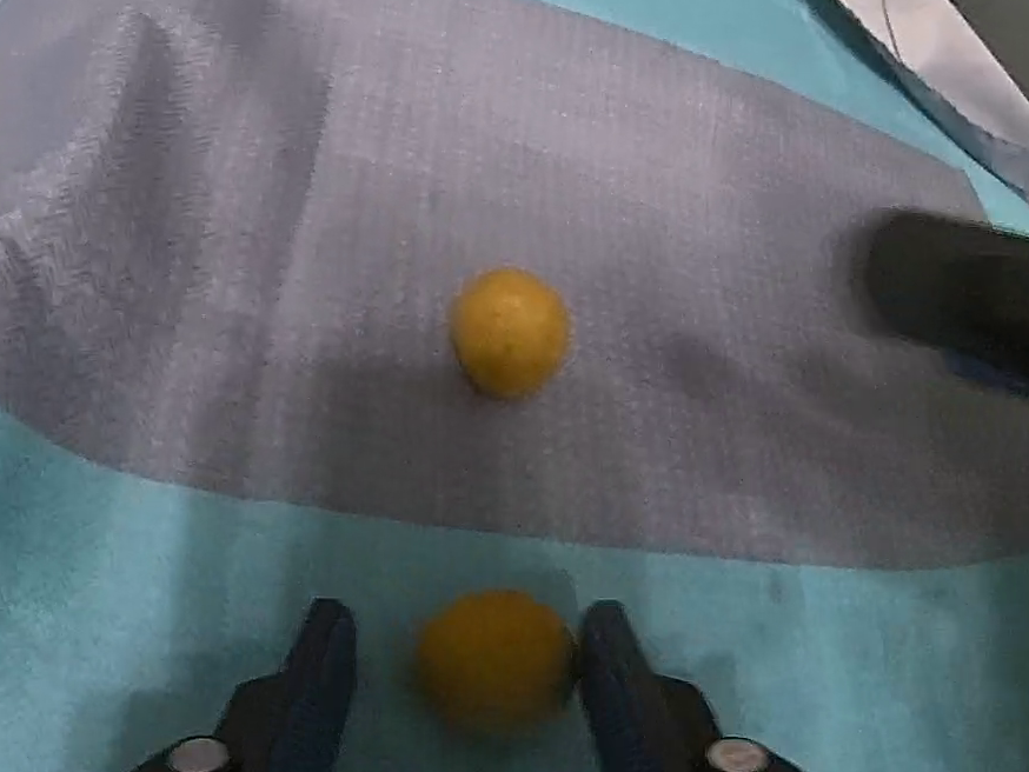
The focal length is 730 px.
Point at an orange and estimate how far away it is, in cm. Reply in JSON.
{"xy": [497, 654], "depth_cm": 11.3}
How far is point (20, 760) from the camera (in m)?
0.09
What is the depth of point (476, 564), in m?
0.14
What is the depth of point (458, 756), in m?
0.12
